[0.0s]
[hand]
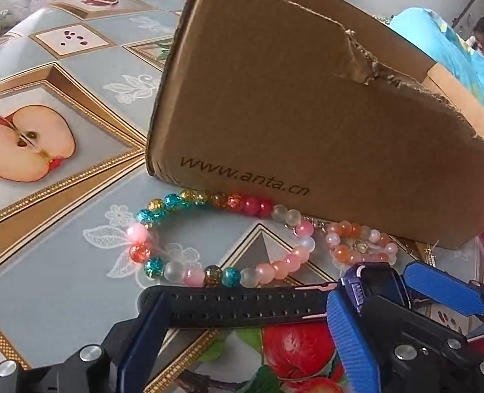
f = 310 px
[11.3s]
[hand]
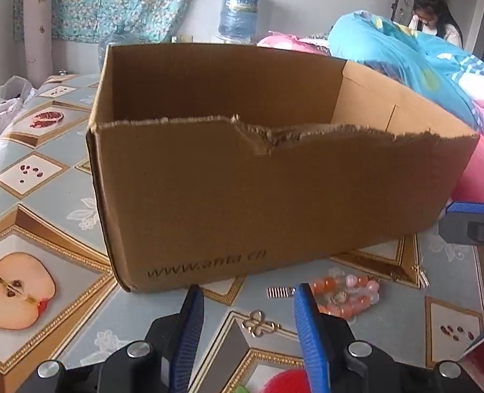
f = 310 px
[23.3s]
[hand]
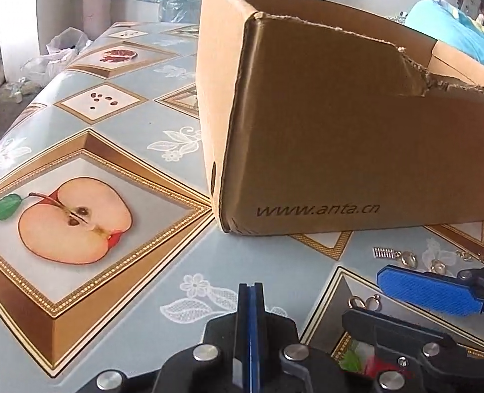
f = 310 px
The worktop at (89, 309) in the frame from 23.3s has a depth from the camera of 120 millimetres.
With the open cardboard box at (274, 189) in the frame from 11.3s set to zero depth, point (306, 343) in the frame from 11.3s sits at -72 millimetres.
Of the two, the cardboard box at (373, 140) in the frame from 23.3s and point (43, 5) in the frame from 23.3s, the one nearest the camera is the cardboard box at (373, 140) in the frame from 23.3s.
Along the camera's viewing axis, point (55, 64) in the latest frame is 1225 millimetres out.
